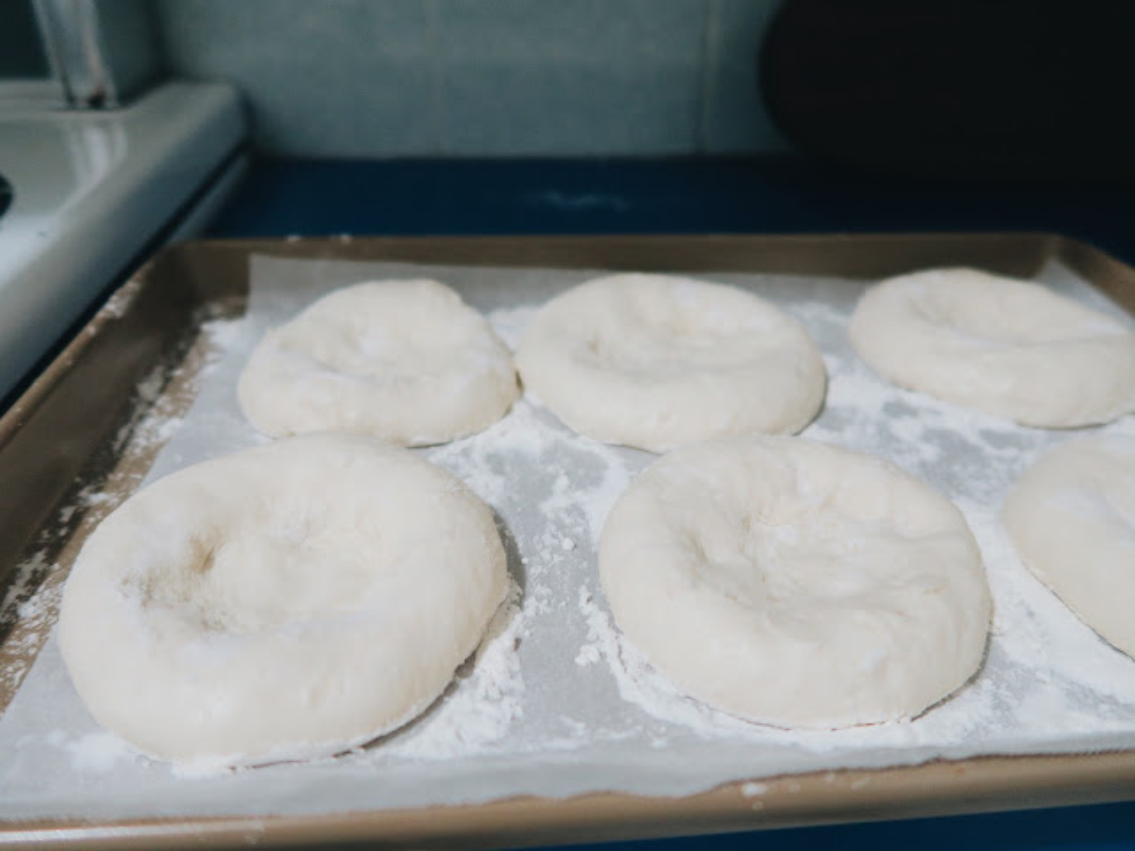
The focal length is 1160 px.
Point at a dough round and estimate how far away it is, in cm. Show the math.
Pixel: (279, 601)
Endpoints: (66, 662), (499, 541)
Span in the image = √((499 − 66)² + (662 − 541)²) = 450 px
Real span ≈ 11.0 cm
Depth = focal length × real span ÷ span in the image = 1160 × 11.0 ÷ 450 = 28.4 cm
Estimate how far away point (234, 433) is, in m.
0.357
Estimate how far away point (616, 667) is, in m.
0.285
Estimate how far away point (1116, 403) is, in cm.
36.8
